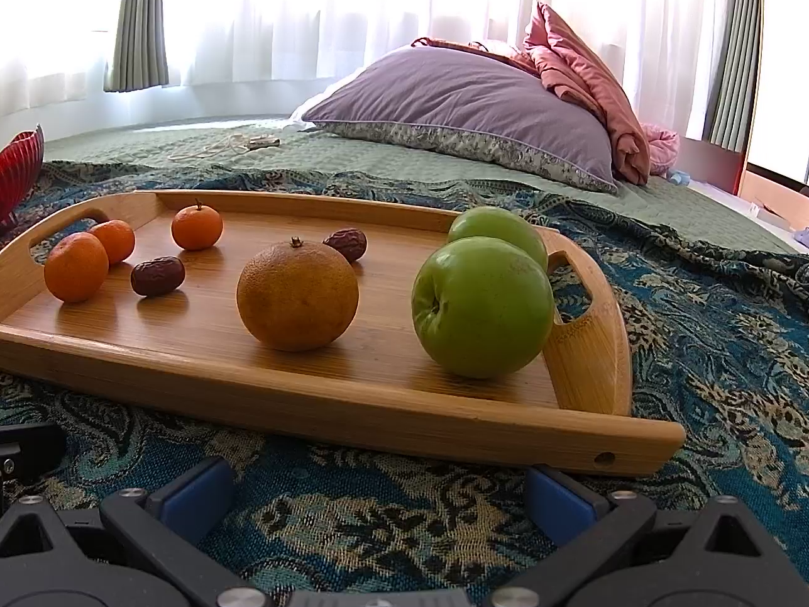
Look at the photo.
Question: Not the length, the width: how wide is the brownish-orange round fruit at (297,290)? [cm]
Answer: Somewhere near 5.0 centimetres.

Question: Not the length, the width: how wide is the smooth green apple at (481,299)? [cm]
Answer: Somewhere near 5.6 centimetres.

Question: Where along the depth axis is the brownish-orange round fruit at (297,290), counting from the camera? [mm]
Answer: Around 180 millimetres.

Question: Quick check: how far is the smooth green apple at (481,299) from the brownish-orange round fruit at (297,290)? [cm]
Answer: 7.1 centimetres

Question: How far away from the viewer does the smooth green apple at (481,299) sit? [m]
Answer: About 0.169 metres.

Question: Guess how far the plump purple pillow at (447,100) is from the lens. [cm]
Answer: Depth: 82.9 centimetres.

